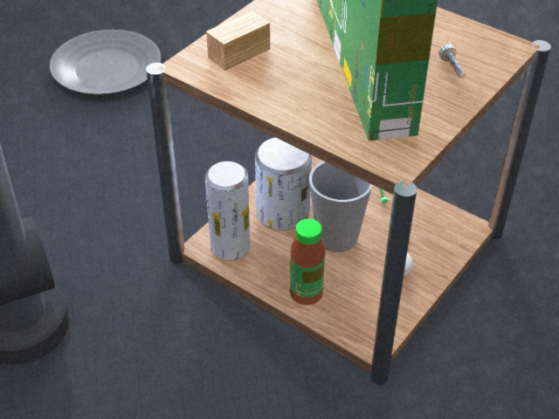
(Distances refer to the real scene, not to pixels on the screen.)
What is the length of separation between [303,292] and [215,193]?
165 millimetres

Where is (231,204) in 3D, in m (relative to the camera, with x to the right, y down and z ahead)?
(-0.059, -0.006, 1.096)

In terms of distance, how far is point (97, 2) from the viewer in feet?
5.417

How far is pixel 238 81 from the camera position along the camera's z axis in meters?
0.963

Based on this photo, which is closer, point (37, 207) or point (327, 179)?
point (327, 179)

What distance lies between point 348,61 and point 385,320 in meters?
0.282

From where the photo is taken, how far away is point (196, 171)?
1320 mm

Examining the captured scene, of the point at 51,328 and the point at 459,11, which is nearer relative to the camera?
the point at 51,328

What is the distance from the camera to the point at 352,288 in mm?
1139

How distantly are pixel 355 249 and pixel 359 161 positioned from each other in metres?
0.333

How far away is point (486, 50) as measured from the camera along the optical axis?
3.303 feet

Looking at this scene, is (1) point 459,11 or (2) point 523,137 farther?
(1) point 459,11

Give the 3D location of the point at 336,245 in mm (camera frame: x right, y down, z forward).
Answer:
(75, 48, 1172)

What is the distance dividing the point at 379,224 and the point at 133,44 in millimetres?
586

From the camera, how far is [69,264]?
1187mm

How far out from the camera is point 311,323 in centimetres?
109.9

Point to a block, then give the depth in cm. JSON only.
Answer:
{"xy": [238, 40], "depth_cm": 96.4}

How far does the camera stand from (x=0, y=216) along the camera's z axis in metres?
0.929

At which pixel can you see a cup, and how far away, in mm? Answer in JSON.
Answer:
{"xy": [338, 213], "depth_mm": 1119}
